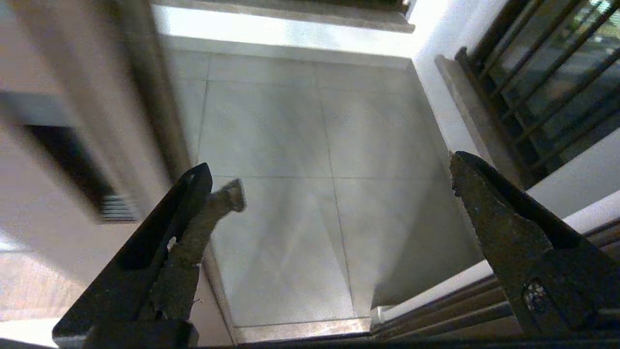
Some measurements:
What depth does the camera see the dark railing at (543, 68) at?
=> 1.22 m.
How far is pixel (224, 179) from where the picture was taken?
=> 1.26 m.
For this photo, is pixel (544, 194) or the tiled balcony floor at (291, 145) closer to the camera?
=> Pixel (544, 194).
What distance separates pixel (541, 44) from the camera?
=> 1.21 m.
Relative to the camera, is pixel (355, 37) farther off than pixel (326, 230)? Write 1 for yes and 0 for no.
=> 1
